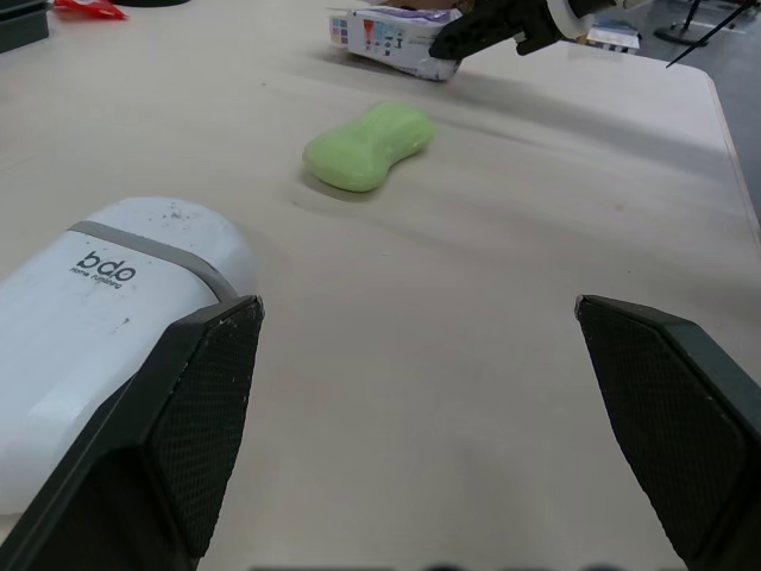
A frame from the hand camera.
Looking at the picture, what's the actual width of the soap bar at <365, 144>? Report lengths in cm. 3.9 centimeters wide.
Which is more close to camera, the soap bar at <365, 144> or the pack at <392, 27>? Pretty sure it's the soap bar.
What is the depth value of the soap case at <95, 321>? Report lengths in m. Somewhere near 0.127 meters.
